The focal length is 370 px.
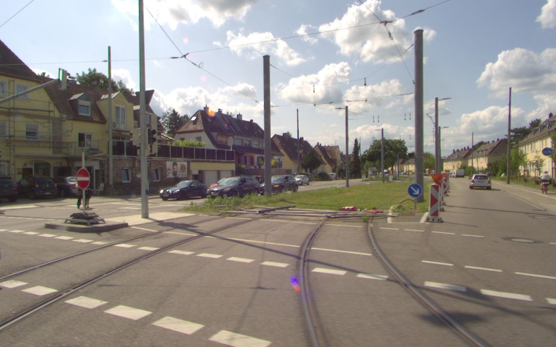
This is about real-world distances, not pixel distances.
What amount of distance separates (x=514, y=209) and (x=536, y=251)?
436 inches

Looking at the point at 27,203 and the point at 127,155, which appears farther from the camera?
the point at 127,155

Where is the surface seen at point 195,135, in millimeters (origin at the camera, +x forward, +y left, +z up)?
(52821, 12046, 5259)

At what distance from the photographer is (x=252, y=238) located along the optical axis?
9.03 m

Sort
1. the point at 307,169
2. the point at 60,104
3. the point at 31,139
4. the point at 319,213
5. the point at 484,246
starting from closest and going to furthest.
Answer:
the point at 484,246 < the point at 319,213 < the point at 31,139 < the point at 60,104 < the point at 307,169

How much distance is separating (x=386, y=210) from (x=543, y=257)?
938cm

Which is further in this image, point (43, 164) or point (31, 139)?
point (43, 164)

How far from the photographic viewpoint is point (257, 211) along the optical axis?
15.5m

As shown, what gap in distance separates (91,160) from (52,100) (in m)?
5.98

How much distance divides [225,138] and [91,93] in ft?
73.0

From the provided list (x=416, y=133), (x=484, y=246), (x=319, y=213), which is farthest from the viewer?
(x=416, y=133)

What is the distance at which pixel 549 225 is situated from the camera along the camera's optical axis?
12.8 meters

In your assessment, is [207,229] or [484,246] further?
[207,229]

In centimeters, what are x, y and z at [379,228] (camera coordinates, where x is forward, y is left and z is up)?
(1109, -295, -155)

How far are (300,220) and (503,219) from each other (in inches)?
292

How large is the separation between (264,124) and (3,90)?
1940 cm

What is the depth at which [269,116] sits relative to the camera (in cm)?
2293

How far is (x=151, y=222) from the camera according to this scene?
38.4 ft

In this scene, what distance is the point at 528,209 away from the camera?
1855 centimetres

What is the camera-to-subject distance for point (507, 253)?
7948mm

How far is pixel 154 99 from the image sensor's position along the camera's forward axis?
13203 mm

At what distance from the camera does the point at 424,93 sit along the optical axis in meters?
19.8

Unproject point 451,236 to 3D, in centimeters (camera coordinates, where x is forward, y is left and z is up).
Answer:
(997, -444, -156)
